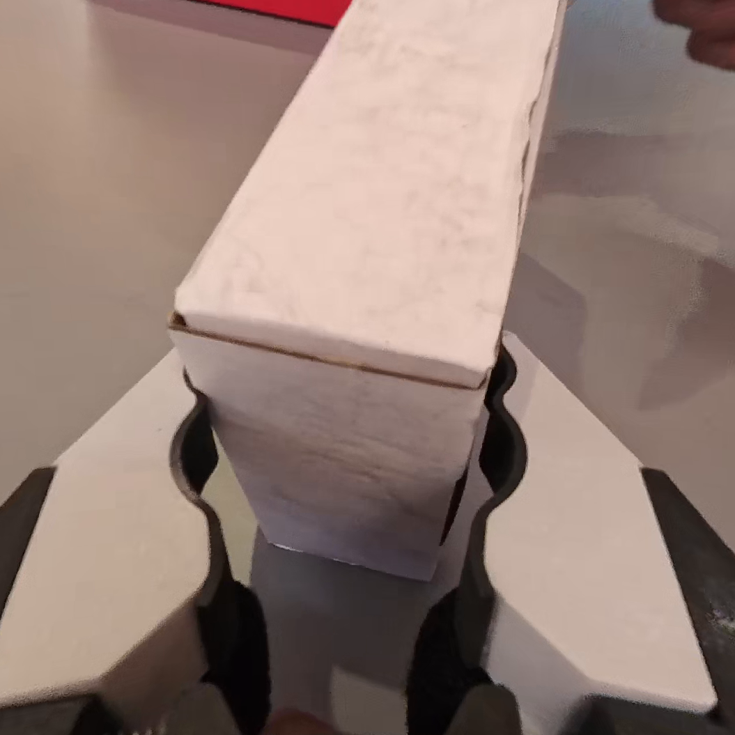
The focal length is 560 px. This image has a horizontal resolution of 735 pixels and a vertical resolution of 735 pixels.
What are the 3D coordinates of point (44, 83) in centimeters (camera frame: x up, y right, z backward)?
(15.9, -18.5, -32.3)

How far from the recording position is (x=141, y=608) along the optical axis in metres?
0.067

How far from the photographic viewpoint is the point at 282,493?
0.439 feet

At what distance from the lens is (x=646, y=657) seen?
64 millimetres

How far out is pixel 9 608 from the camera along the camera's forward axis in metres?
0.066

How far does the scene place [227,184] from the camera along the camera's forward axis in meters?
0.273

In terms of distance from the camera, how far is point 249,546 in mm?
172

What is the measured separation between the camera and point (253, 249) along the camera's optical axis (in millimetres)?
95

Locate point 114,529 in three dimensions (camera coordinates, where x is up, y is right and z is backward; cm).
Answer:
(-2.3, -3.6, -7.7)

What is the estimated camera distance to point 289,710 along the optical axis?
14.6 centimetres

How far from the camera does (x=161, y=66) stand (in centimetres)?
33.3

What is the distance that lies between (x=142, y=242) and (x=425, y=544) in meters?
0.188

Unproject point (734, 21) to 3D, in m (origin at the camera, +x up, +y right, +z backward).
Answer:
(0.128, 0.136, -0.223)
